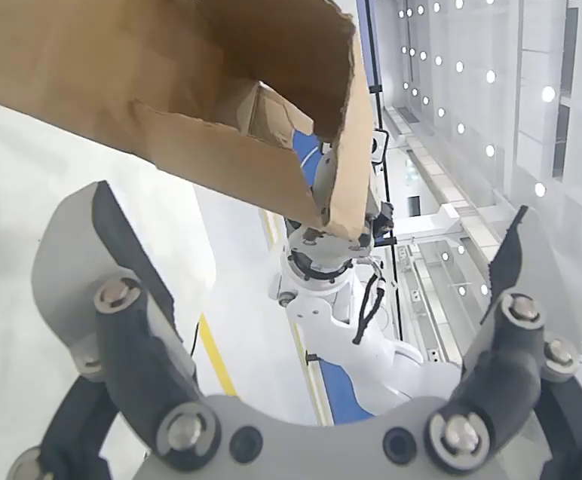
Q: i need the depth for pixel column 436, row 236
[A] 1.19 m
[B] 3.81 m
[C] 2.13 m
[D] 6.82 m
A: D
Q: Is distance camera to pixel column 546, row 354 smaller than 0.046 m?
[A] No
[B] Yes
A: A
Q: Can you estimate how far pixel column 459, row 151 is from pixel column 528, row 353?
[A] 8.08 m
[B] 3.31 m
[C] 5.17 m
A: A
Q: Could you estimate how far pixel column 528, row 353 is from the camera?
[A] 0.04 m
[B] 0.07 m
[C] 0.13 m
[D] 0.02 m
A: B
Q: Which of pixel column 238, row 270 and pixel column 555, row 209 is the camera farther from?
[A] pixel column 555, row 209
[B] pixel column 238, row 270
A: A
